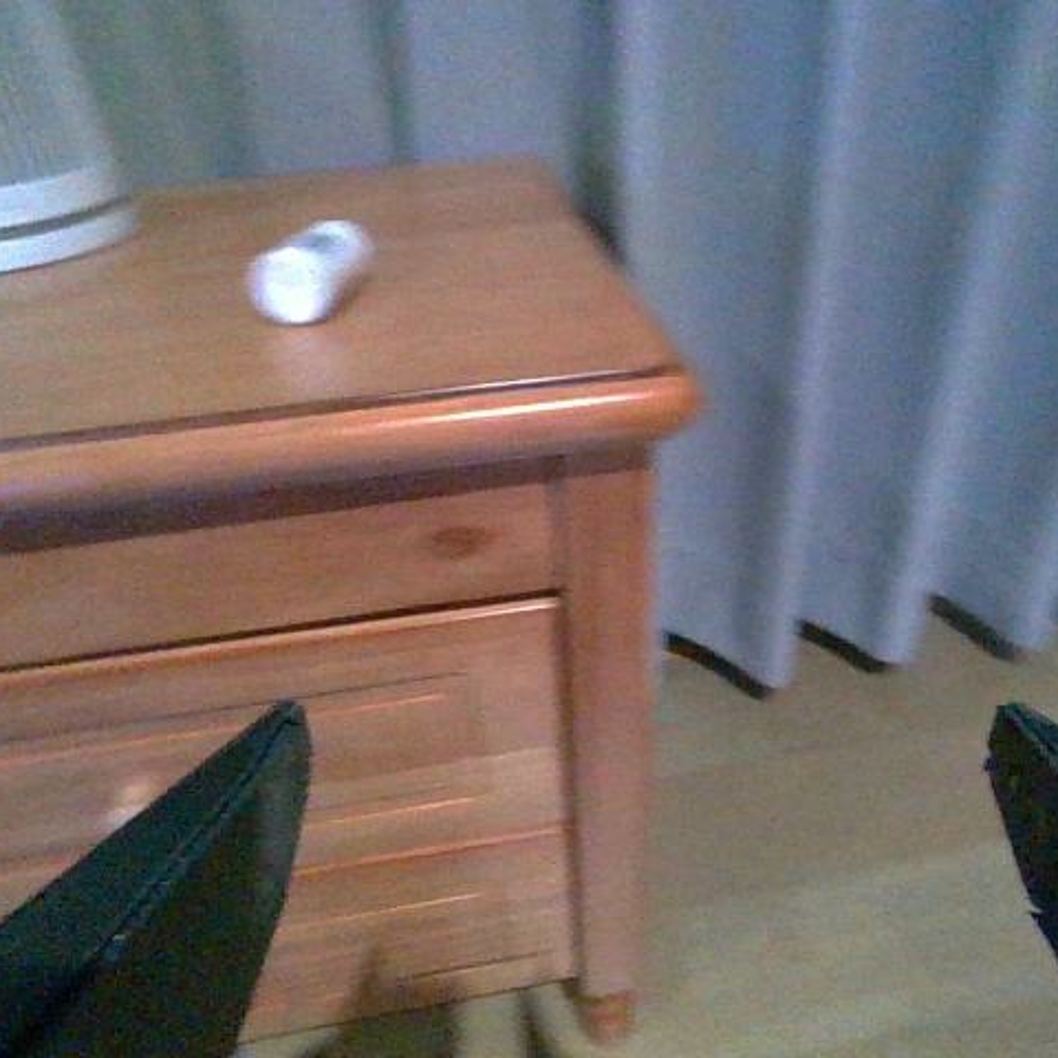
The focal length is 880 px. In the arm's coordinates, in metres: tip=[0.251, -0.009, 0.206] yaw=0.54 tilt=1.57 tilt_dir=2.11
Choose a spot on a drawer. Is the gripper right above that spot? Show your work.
Drawer: at (292, 563)
Going straight down, the gripper lands at: (657, 1004)
Offset right in the picture ≈ -0.123 m
Offset up in the picture ≈ 0.205 m
Picture right, in the arm's axes = (cos(yaw), sin(yaw)) = (cos(0.54), sin(0.54)) = (0.858, 0.514)
Picture up, in the arm's axes = (-sin(yaw), cos(yaw)) = (-0.514, 0.858)
Move = offset right · picture right + offset up · picture up = -0.123 · (0.858, 0.514) + 0.205 · (-0.514, 0.858) = (-0.211, 0.113) m
New position = tip + move = (0.251, -0.009) + (-0.211, 0.113) = (0.040, 0.104) m
Distance to move = √((-0.211)² + 0.113²) = 0.239 m
Lined up (within 0.02 m)? 0.239 ≥ 0.02, so no
